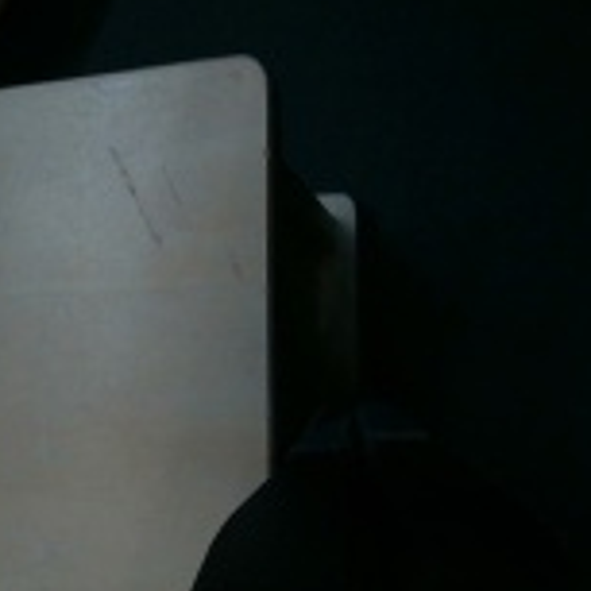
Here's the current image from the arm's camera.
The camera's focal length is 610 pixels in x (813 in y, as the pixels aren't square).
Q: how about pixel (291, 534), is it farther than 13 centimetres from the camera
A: no
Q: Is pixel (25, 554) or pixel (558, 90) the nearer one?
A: Pixel (25, 554) sits closer.
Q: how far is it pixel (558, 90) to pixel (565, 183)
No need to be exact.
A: Roughly 2 centimetres in a straight line.
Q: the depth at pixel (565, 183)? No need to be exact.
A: It's 19 centimetres away.
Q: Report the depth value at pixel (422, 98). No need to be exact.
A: Pixel (422, 98) sits about 20 centimetres away.
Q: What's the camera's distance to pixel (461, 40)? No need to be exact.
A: I'd estimate 20 centimetres.
